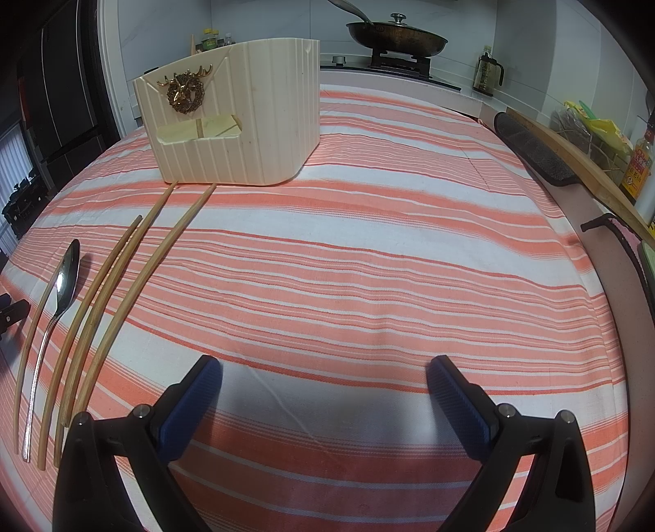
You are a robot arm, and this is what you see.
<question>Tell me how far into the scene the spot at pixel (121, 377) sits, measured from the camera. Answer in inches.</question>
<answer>3.9 in.</answer>
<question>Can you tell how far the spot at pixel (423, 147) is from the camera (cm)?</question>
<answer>25.4 cm.</answer>
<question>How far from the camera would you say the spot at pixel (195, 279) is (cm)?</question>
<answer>13.9 cm.</answer>
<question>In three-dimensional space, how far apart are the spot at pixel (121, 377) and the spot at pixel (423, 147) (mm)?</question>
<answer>353 mm.</answer>
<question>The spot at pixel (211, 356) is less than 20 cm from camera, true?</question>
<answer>Yes.</answer>
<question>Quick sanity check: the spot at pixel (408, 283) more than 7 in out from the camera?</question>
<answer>No.</answer>
